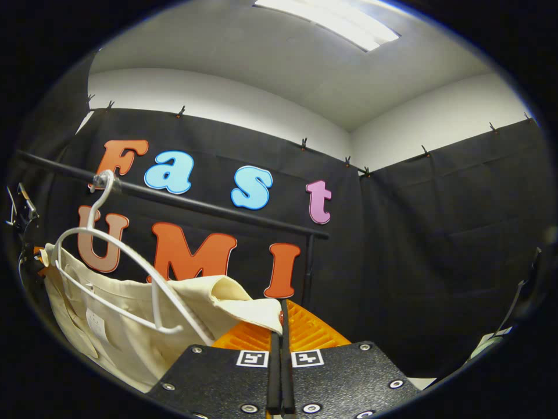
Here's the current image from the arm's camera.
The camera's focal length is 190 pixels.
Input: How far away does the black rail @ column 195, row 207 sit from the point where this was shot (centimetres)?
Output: 25.3 cm
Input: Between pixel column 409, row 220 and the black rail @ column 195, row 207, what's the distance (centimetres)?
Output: 116.2 cm
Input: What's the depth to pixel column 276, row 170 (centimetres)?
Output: 99.2 cm
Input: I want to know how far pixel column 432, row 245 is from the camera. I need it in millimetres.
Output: 769 mm
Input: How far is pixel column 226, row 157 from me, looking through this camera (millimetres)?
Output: 889 mm
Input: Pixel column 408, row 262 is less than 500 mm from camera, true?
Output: no
